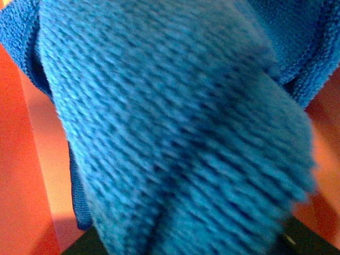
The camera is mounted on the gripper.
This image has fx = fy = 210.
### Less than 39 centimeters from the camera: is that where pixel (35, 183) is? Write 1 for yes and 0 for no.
1

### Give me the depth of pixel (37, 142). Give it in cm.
19.1 centimeters.

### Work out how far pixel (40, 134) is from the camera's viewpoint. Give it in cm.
19.0 centimeters.

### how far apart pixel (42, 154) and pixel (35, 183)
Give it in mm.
26 millimeters.

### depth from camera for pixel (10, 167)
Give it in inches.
6.8 inches.

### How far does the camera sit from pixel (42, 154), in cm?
19.1 centimeters.

